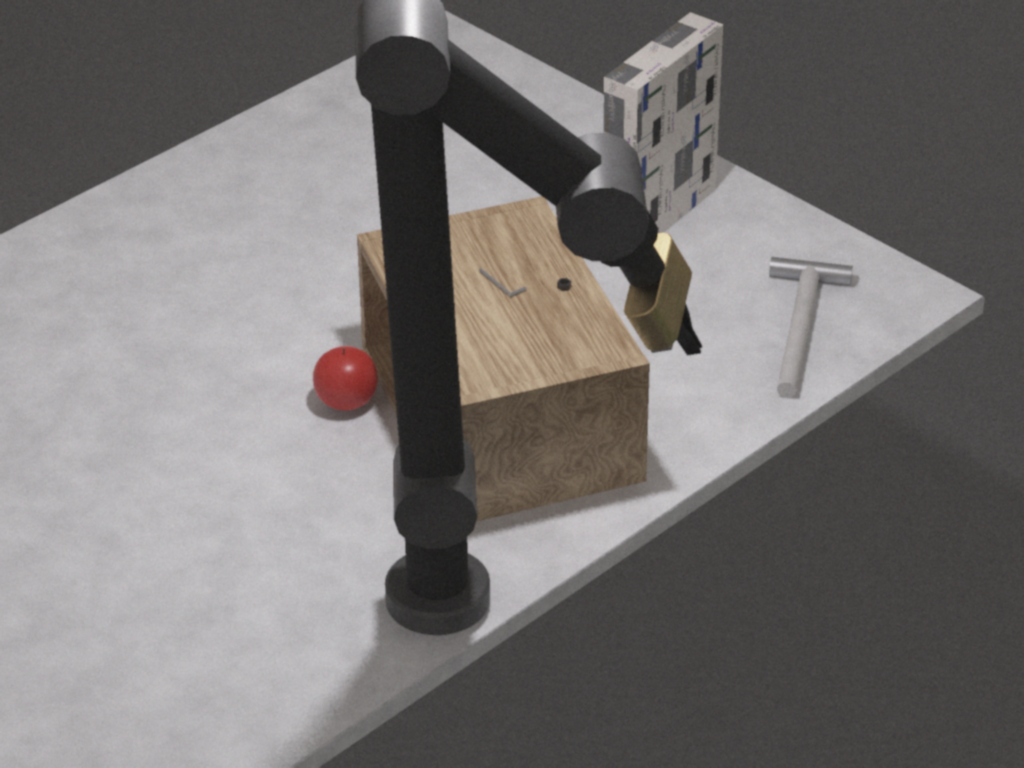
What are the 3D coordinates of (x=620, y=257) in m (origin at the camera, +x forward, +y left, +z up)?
(2.910, -0.112, 0.131)

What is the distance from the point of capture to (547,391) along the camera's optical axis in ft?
10.898

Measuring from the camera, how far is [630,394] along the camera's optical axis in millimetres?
3370

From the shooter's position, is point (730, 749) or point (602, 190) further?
point (730, 749)

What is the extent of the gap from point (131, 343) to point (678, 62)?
2.668 ft

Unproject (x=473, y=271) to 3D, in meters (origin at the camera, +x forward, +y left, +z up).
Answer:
(3.498, 0.048, 0.140)

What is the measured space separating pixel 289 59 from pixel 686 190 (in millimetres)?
2018

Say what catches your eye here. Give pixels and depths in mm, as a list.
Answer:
- box [671, 115]: 3768 mm
- hex key [500, 286]: 3466 mm

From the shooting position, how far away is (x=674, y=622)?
4.423 metres

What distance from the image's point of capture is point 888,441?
4.770m

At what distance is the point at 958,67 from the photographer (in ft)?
18.702

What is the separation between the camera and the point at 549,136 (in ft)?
9.380

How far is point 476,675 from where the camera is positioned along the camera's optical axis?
433.3 cm

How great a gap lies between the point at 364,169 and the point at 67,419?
0.665m

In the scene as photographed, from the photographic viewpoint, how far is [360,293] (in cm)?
361.5

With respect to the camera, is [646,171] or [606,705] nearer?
[646,171]

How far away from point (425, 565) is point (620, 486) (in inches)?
13.50

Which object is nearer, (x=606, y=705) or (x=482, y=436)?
(x=482, y=436)
